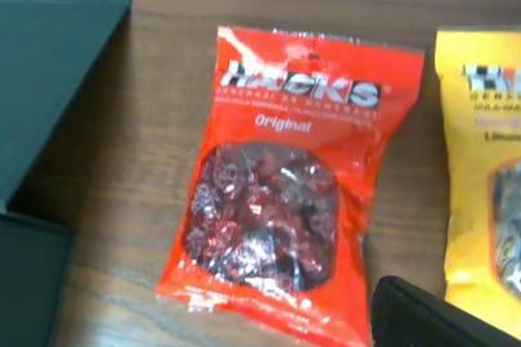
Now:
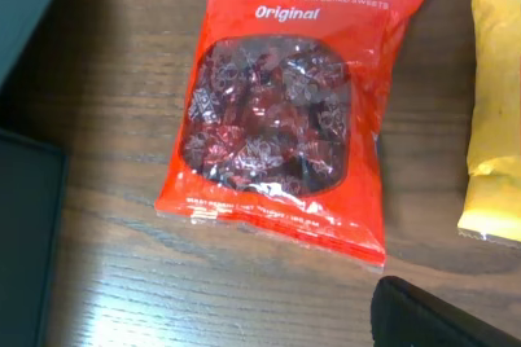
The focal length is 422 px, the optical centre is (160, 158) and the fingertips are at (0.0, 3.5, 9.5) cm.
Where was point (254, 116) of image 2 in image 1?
[251, 214]
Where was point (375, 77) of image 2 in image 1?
[360, 186]
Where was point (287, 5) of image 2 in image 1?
[283, 116]
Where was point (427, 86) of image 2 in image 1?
[408, 194]
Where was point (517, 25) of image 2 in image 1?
[482, 150]
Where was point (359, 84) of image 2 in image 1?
[346, 193]
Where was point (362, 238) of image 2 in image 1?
[348, 338]
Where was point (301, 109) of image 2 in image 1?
[294, 212]
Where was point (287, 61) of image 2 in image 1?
[282, 167]
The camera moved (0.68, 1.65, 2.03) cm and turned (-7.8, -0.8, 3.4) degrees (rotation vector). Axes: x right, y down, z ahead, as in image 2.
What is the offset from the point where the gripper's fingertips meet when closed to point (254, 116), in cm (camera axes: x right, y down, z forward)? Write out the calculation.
Match in image 1: (251, 214)
Lens distortion: small
Corrected for the turn = (251, 214) rotated by (7.8, 0.8, -3.4) degrees = (258, 151)
Disparity in y = 151 - 116 = 35 px
Pixels from centre = 151 - 158 = -7 px
Depth = (focal length * move down - pixels from centre * move ahead) / disparity = (422 * 1.65 - (-7) * 2.03) / 35 = (696.3 - (-14.21)) / 35 = 710.51 / 35 = 20.3 cm
Right of the camera = (x - centre x) * depth / focal length = (254 - 160) * 20.3 / 422 = 4.5 cm
Down from the camera = (y - centre y) * depth / focal length = (116 - 158) * 20.3 / 422 = -2.0 cm
Offset = (right, down, depth) - fingertips = (4.5, -2.0, 20.3) - (0.0, 3.5, 9.5) = (4.5, -5.5, 10.8) cm
If I closed now, would that point be between the fingertips? no
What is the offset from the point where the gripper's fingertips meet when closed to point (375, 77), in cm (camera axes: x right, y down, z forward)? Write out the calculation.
Match in image 1: (360, 186)
Lens distortion: small
Corrected for the turn = (360, 186) rotated by (7.8, 0.8, -3.4) degrees = (367, 116)
Disparity in y = 116 - 77 = 39 px
Pixels from centre = 116 - 158 = -42 px
Depth = (focal length * move down - pixels from centre * move ahead) / disparity = (422 * 1.65 - (-42) * 2.03) / 39 = (696.3 - (-85.26)) / 39 = 781.56 / 39 = 20.0 cm
Right of the camera = (x - centre x) * depth / focal length = (375 - 160) * 20.0 / 422 = 10.2 cm
Down from the camera = (y - centre y) * depth / focal length = (77 - 158) * 20.0 / 422 = -3.8 cm
Offset = (right, down, depth) - fingertips = (10.2, -3.8, 20.0) - (0.0, 3.5, 9.5) = (10.2, -7.3, 10.5) cm
If I closed now, would that point be between the fingertips? no
